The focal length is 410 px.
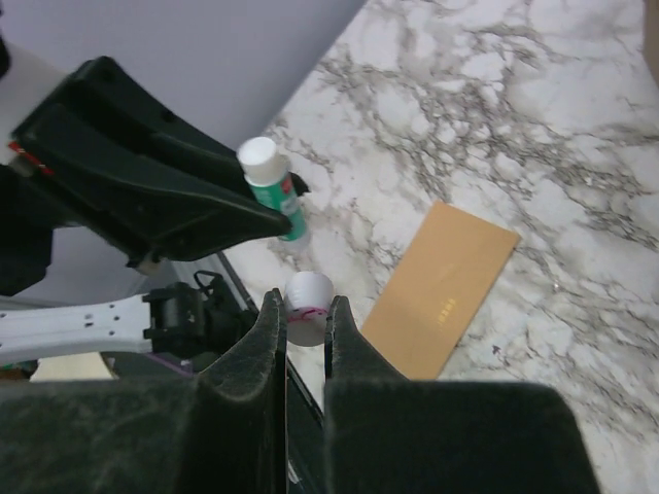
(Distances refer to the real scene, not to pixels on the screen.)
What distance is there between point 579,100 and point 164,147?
435 mm

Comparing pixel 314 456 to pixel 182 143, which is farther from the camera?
pixel 314 456

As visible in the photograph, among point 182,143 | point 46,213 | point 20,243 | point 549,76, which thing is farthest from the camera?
point 549,76

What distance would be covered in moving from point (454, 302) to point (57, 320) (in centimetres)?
45.5

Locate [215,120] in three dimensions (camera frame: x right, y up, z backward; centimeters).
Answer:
(-20.3, 22.4, -69.7)

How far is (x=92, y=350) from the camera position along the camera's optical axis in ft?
1.57

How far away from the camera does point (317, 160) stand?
62.5 centimetres

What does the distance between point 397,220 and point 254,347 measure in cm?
44.1

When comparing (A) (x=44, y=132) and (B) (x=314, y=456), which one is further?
(B) (x=314, y=456)

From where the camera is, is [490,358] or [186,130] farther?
[490,358]

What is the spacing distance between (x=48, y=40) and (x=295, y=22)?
354 mm

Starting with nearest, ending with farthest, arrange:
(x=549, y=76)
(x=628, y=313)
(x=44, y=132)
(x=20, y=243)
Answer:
(x=44, y=132) < (x=20, y=243) < (x=628, y=313) < (x=549, y=76)

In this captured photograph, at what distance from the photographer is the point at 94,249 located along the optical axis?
738mm

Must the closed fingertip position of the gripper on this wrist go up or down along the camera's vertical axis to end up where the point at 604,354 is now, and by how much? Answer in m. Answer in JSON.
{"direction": "down", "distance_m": 0.076}

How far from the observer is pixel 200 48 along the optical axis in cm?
61.1

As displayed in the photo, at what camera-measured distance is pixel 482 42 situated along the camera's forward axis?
0.52 m

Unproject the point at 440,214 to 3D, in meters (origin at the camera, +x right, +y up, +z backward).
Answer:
(0.130, 0.043, -0.488)

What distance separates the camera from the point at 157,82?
23.89 inches

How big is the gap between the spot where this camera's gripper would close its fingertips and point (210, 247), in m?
0.11

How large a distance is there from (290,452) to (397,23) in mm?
655

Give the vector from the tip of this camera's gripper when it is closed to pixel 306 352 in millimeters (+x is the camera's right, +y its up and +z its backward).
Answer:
(-30, -118, -394)

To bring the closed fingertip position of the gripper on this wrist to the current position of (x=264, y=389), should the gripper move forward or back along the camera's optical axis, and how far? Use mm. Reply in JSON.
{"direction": "back", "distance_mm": 83}

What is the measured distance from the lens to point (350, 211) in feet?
1.85

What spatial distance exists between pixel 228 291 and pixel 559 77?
0.54m

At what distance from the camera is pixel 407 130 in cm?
54.7

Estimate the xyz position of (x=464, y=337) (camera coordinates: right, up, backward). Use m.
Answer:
(0.143, -0.094, -0.436)

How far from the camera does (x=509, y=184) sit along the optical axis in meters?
0.45
